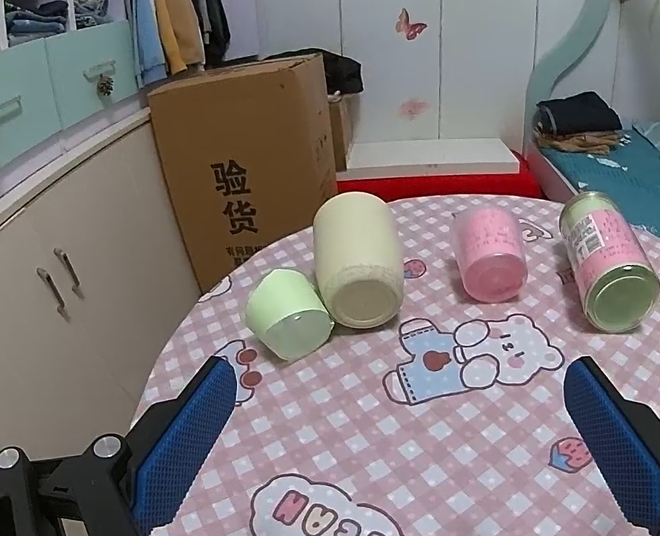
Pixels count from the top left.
camera proximity the cream cup at column 359, row 266 vs the spot at column 427, row 32: cream cup at column 359, row 266
depth to the spot at column 391, row 394 (m): 0.278
the spot at column 150, row 55 vs the pink cup at column 487, row 254 closest: pink cup at column 487, row 254
measured depth of the spot at column 378, row 393 (m): 0.282
depth order the spot at column 373, row 71 vs the spot at column 611, row 522 - farther: spot at column 373, row 71
est. distance the pink cup at column 487, row 254 to the cream cup at column 359, row 266 (m): 0.104
the spot at column 494, row 77 z distance from camera (m): 1.458
